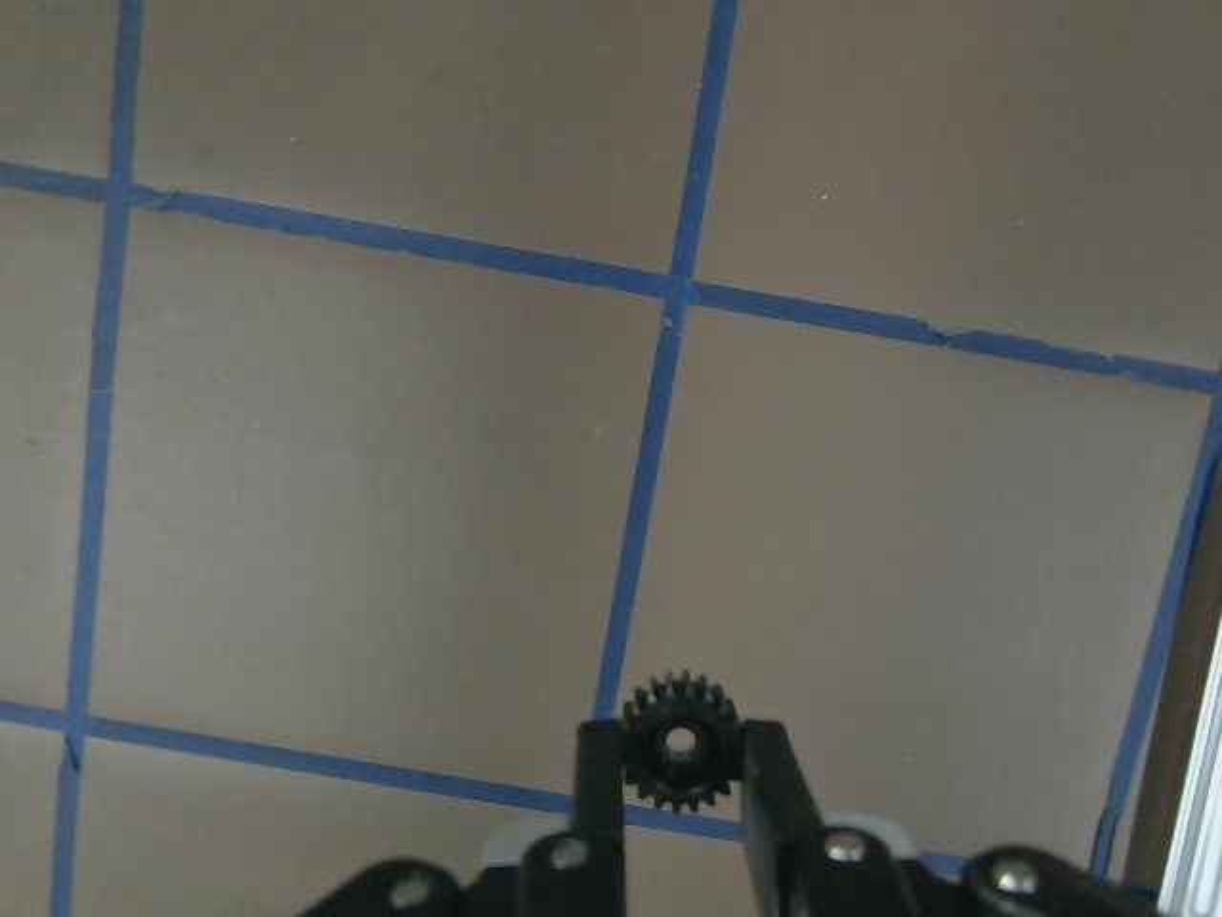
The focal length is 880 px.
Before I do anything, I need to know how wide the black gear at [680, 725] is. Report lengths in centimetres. around 2.0 cm
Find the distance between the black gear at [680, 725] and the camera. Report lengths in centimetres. around 15.4 cm
